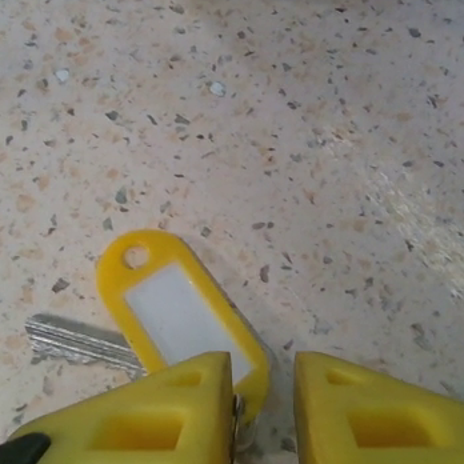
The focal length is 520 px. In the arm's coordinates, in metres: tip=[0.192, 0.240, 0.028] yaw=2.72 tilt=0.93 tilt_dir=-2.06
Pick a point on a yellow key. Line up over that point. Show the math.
Yellow key: pixel (176, 314)
Where the gripper would land: (255, 388)
Error right in the image ≈ -0.016 m
Error up in the image ≈ 0.015 m
Image right, in the arm's axes = (cos(yaw), sin(yaw)) = (cos(2.72), sin(2.72)) = (-0.912, 0.409)
Image up, in the arm's axes = (-sin(yaw), cos(yaw)) = (-0.409, -0.912)
Move = error right · image right + error up · image up = -0.016 · (-0.912, 0.409) + 0.015 · (-0.409, -0.912) = (0.008, -0.020) m
New position = tip + move = (0.192, 0.240) + (0.008, -0.020) = (0.200, 0.220) m
Length of the move = √(0.008² + (-0.020)²) = 0.022 m
Lined up before the move (within 0.02 m)? 0.022 ≥ 0.02, so no
